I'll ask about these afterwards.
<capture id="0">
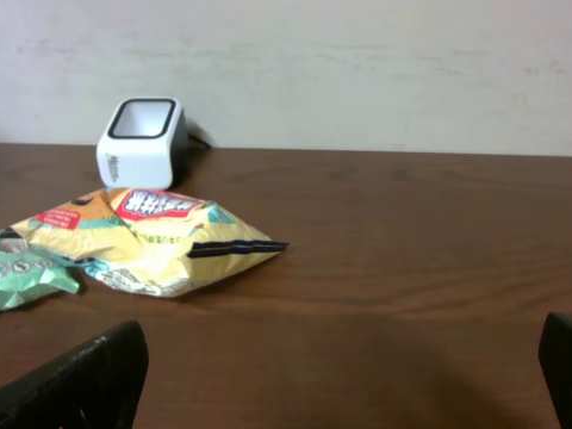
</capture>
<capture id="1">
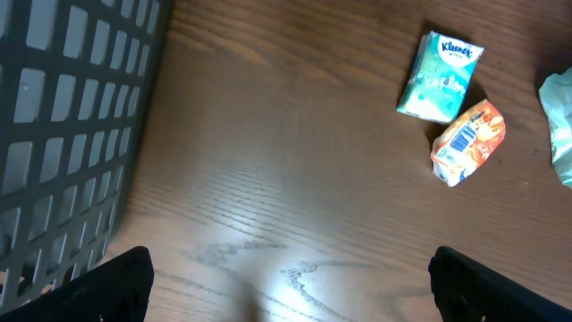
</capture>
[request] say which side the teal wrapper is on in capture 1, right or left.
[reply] Right
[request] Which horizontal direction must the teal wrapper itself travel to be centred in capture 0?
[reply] Right
